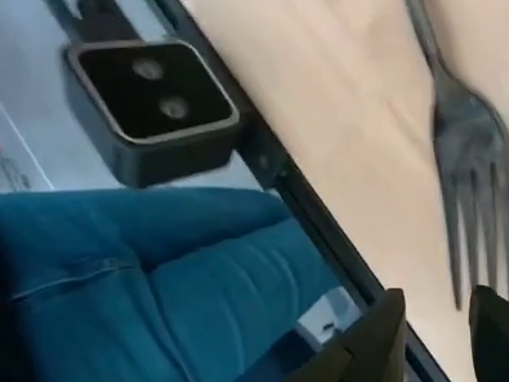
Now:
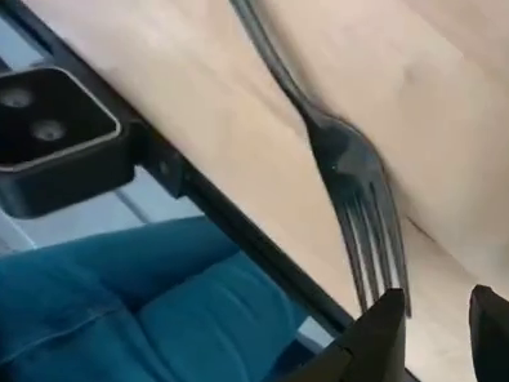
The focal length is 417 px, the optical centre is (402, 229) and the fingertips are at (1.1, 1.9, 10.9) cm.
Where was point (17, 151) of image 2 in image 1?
[143, 123]
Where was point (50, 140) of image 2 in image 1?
[174, 117]
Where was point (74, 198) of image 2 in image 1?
[177, 175]
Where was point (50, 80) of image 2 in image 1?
[180, 56]
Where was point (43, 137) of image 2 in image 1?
[168, 113]
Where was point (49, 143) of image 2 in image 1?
[173, 121]
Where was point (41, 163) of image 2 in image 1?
[167, 140]
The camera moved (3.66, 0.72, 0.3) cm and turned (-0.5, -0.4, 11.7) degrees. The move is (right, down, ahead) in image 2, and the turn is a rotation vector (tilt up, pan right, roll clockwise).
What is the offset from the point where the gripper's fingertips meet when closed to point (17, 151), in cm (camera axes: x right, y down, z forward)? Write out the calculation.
In image 1: (143, 123)
Lens distortion: small
Without the rotation = (143, 123) rotated by (0.5, 0.4, -11.7) degrees = (130, 174)
Parallax in x = 130 − 17 = 113 px
Pixels from centre = 130 − 402 = -272 px
Depth = (focal length × move right − pixels from centre × move ahead) ÷ parallax = (417 × 3.66 − (-272) × 0.3) ÷ 113 = (1526.22 − (-81.6)) ÷ 113 = 1607.82 ÷ 113 = 14.2 cm
Right of the camera ≈ -13.3 cm
Down from the camera ≈ -2.7 cm
From the fingertips = (right, down, depth) − fingertips = (-13.3, -2.7, 14.2) − (1.1, 1.9, 10.9) = (-14.4, -4.6, 3.3) cm
Between the fingers? no
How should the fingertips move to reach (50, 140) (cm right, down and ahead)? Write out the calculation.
In image 1: (174, 117)
Lens distortion: small
Without the rotation = (174, 117) rotated by (0.5, 0.4, -11.7) degrees = (159, 162)
Parallax in x = 159 − 50 = 109 px
Pixels from centre = 159 − 402 = -243 px
Depth = (focal length × move right − pixels from centre × move ahead) ÷ parallax = (417 × 3.66 − (-243) × 0.3) ÷ 109 = (1526.22 − (-72.9)) ÷ 109 = 1599.12 ÷ 109 = 14.7 cm
Right of the camera ≈ -12.6 cm
Down from the camera ≈ -3.2 cm
From the fingertips = (right, down, depth) − fingertips = (-12.6, -3.2, 14.7) − (1.1, 1.9, 10.9) = (-13.7, -5.1, 3.8) cm
Between the fingers? no
